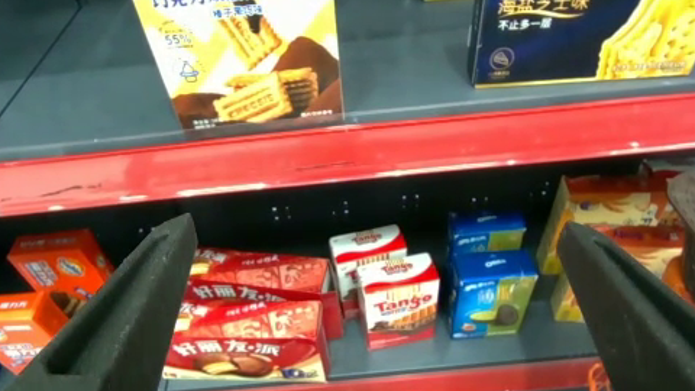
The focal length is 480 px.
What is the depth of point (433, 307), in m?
0.607
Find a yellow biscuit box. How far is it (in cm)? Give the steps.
Position in the image: (243, 45)
Edges: (155, 59), (337, 44)
Span in pixels = sqrt((337 - 155)^2 + (59 - 44)^2) = 183 px
True span: about 11.1 cm
Distance from the camera = focal length * true span / span in pixels = 480 * 11.1 / 183 = 29.1 cm
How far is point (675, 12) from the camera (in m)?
0.315
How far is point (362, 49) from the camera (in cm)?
39.4
